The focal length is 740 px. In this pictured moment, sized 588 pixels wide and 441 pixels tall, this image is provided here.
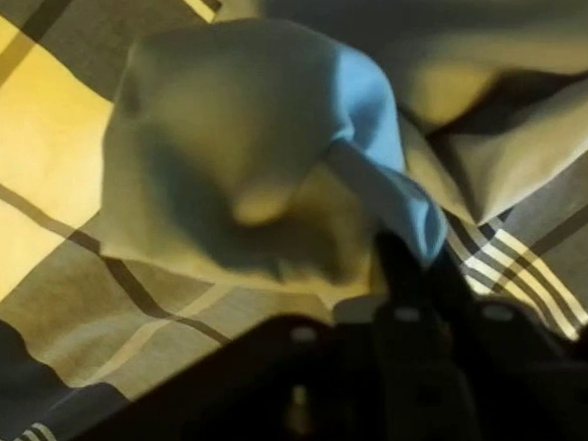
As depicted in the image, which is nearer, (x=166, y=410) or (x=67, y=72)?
(x=166, y=410)

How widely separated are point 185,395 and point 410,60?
204 mm

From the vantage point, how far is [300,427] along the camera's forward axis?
0.404 feet

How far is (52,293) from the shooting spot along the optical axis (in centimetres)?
40.8

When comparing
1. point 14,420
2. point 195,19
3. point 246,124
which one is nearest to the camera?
point 246,124

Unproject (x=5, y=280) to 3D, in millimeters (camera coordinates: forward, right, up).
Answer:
(401, -159, -33)

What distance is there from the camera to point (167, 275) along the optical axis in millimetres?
397

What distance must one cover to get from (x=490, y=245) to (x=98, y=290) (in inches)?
8.44

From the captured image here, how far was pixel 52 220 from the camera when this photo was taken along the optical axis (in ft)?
1.242

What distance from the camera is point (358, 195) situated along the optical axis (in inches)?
6.49

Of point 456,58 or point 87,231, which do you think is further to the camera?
point 87,231

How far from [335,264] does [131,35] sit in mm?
192

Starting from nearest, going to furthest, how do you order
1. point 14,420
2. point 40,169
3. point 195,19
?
point 195,19
point 40,169
point 14,420

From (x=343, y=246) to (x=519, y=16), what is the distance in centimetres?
13.8

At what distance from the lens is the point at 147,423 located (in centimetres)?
9.8

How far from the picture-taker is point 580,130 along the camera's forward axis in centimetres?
26.9

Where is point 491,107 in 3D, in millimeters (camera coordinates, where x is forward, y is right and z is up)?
(288, 76, 44)

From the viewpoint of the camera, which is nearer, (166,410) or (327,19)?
(166,410)

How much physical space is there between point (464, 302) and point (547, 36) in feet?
0.539

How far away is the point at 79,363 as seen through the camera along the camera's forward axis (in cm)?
43.2

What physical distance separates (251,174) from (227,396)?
0.267ft

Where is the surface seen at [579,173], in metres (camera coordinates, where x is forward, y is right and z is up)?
(0.382, 0.146, 0.024)

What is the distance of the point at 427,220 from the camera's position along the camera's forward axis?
0.161 meters
